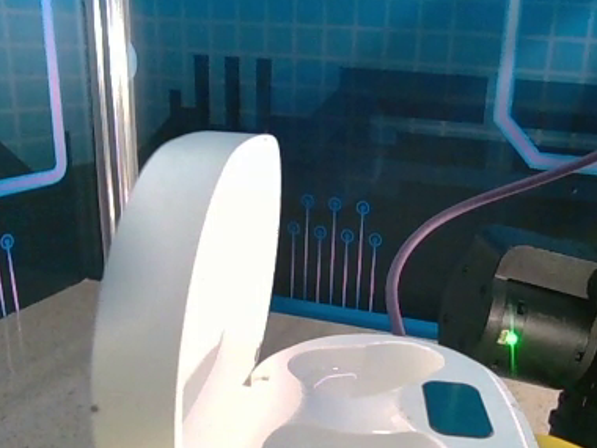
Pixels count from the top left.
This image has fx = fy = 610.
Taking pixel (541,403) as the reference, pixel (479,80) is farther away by 11.5 centimetres.
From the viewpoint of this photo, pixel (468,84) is 67.4 centimetres away.
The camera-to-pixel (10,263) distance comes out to 74.8 centimetres.
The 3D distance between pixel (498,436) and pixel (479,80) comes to 65.1 centimetres.
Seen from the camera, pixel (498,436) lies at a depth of 7.0 centimetres.
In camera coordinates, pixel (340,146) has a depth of 75.4 centimetres.
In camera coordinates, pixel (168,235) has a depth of 5.4 centimetres.
